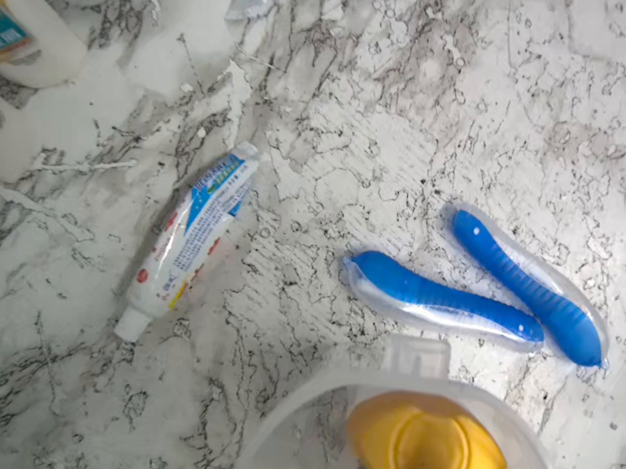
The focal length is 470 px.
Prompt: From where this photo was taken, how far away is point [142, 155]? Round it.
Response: 24 centimetres

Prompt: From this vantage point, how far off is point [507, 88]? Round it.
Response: 24 centimetres

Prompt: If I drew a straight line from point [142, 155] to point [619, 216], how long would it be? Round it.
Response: 25 centimetres

